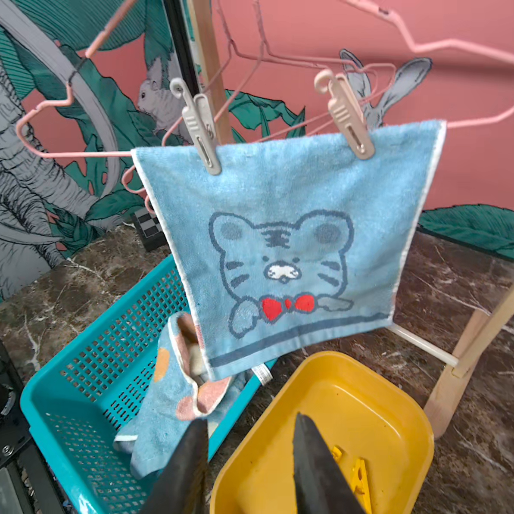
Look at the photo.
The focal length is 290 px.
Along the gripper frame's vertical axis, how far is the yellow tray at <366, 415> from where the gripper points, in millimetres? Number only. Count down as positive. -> 245
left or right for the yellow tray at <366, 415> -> right
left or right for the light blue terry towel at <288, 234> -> right
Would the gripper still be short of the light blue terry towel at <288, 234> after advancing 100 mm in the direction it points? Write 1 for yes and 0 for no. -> 1
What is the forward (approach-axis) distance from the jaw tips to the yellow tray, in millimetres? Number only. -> 197
